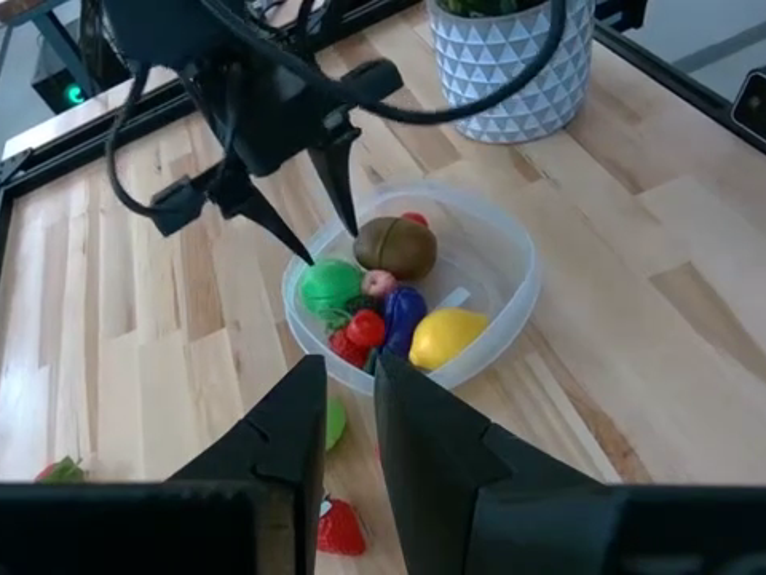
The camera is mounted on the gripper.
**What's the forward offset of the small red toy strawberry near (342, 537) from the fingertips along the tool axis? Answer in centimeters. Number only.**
14.5

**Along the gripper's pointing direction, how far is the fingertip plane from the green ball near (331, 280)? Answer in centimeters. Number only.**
26.4

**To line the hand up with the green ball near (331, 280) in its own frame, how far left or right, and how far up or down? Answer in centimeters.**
right by 0.3, down by 6.6

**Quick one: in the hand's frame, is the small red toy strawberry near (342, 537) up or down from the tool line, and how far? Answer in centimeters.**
down by 18.9

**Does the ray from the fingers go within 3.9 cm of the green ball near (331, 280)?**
no

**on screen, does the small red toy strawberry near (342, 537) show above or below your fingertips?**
below

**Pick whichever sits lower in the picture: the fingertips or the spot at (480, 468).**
the spot at (480, 468)

